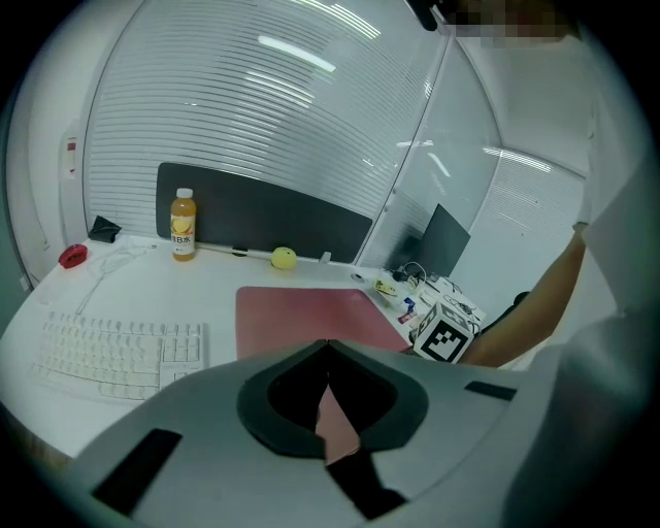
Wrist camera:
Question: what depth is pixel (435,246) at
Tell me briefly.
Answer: Close to 76.9 cm.

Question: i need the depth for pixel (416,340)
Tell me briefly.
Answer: That's 20.3 cm.

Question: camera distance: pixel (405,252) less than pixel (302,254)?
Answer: No

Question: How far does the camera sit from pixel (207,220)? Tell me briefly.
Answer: I'd estimate 40.8 cm.

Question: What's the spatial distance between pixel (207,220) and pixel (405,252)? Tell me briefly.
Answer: Around 99.6 cm.

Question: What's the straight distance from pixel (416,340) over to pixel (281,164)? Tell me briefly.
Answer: roughly 57.5 cm

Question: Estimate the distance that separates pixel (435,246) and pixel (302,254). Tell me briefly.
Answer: About 72.6 cm apart.

